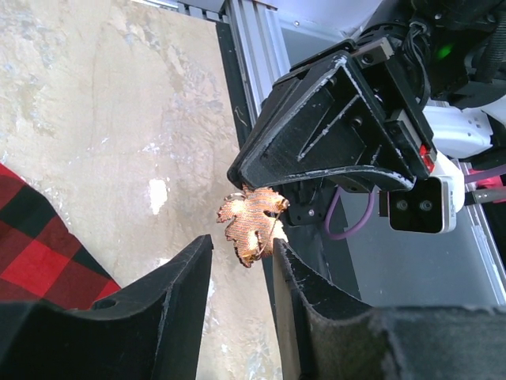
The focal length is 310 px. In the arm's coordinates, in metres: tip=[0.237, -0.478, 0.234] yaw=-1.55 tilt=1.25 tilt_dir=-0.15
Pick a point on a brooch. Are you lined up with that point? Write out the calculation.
Brooch: pixel (251, 222)
Where the gripper would land if lowered vertically: (241, 243)
Gap right in the picture: about 0.001 m
Gap up in the picture: about 0.008 m
Picture right, in the arm's axes = (cos(yaw), sin(yaw)) = (cos(-1.55), sin(-1.55)) = (0.021, -1.000)
Picture up, in the arm's axes = (-sin(yaw), cos(yaw)) = (1.000, 0.021)
Move = gap right * picture right + gap up * picture up = 0.001 * (0.021, -1.000) + 0.008 * (1.000, 0.021) = (0.008, -0.001) m
Goal = tip + move = (0.237, -0.478) + (0.008, -0.001) = (0.245, -0.479) m
Length of the move = sqrt(0.008^2 + (-0.001)^2) = 0.008 m
Lined up (within 0.02 m)? 0.008 < 0.02, so yes
